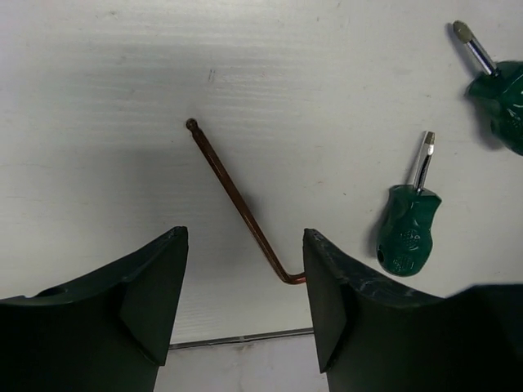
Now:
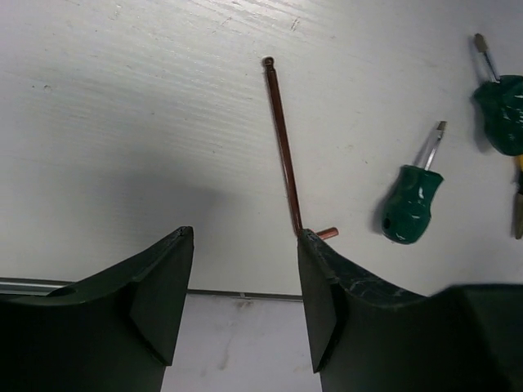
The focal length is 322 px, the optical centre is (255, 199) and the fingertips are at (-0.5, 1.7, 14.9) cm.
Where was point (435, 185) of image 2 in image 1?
[432, 210]
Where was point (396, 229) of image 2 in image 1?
[392, 261]
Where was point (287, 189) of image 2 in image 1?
[257, 241]
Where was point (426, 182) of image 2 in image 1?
[420, 209]
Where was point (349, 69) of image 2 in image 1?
[294, 104]
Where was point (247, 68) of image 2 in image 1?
[171, 135]
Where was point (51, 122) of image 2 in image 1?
out of view
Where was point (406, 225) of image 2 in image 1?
[404, 257]
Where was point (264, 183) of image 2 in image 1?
[231, 240]
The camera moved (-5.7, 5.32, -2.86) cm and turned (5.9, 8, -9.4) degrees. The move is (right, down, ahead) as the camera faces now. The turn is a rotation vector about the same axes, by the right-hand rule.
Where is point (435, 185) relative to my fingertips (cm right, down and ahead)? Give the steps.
Match in image 1: (432, 210)
Lens distortion: small
With the camera's turn undone = (432, 210) rotated by (-5.9, -8, 9.4) degrees = (373, 266)
Parallax in y = 266 − 185 = 81 px
Pixels from centre = 266 − 199 = 67 px
Depth = (focal length × move down − pixels from centre × move ahead) ÷ parallax = (322 × 5.32 − 67 × (-2.86)) ÷ 81 = (1713.04 − (-191.62)) ÷ 81 = 1904.66 ÷ 81 = 23.5 cm
Right of the camera ≈ 13.3 cm
Down from the camera ≈ -1.0 cm
From the fingertips = (right, down, depth) − fingertips = (13.3, -1.0, 23.5) − (-0.5, 1.7, 14.9) = (13.8, -2.7, 8.6) cm
Would the fingertips close on that exact spot? no
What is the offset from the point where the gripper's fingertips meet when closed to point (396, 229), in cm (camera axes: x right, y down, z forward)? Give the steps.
Match in image 1: (392, 261)
Lens distortion: small
With the camera's turn undone = (392, 261) rotated by (-5.9, -8, 9.4) degrees = (331, 310)
Parallax in y = 310 − 229 = 81 px
Pixels from centre = 310 − 199 = 111 px
Depth = (focal length × move down − pixels from centre × move ahead) ÷ parallax = (322 × 5.32 − 111 × (-2.86)) ÷ 81 = (1713.04 − (-317.46)) ÷ 81 = 2030.5 ÷ 81 = 25.1 cm
Right of the camera = (x − centre x) × depth ÷ focal length = (396 − 255) × 25.1 ÷ 322 = 11.0 cm
Down from the camera = (y − centre y) × depth ÷ focal length = (229 − 199) × 25.1 ÷ 322 = 2.3 cm
From the fingertips = (right, down, depth) − fingertips = (11.0, 2.3, 25.1) − (-0.5, 1.7, 14.9) = (11.5, 0.6, 10.2) cm
Would the fingertips close on that exact spot? no
